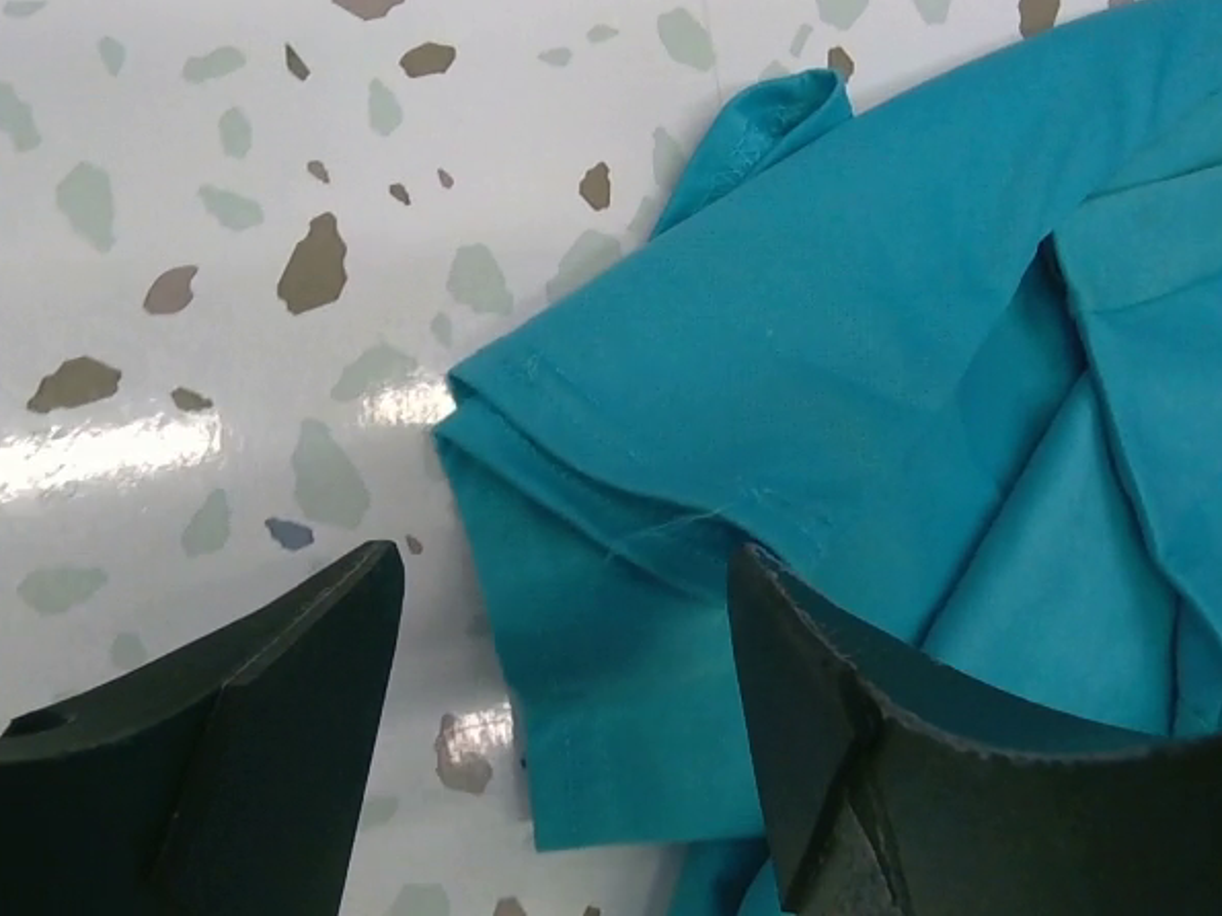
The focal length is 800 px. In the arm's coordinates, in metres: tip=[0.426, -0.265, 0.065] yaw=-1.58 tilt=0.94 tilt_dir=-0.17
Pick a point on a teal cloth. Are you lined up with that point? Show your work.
Teal cloth: pixel (919, 346)
Going straight down, the gripper lands at: (529, 546)
Error right in the picture ≈ 0.100 m
Error up in the picture ≈ 0.051 m
Picture right, in the arm's axes = (cos(yaw), sin(yaw)) = (cos(-1.58), sin(-1.58)) = (-0.009, -1.000)
Picture up, in the arm's axes = (-sin(yaw), cos(yaw)) = (1.000, -0.009)
Move = error right × picture right + error up × picture up = 0.100 × (-0.009, -1.000) + 0.051 × (1.000, -0.009) = (0.050, -0.100) m
Goal = tip + move = (0.426, -0.265) + (0.050, -0.100) = (0.476, -0.365) m
Distance to move = √(0.050² + (-0.100)²) = 0.112 m
Lined up (within 0.02 m)? 0.112 ≥ 0.02, so no
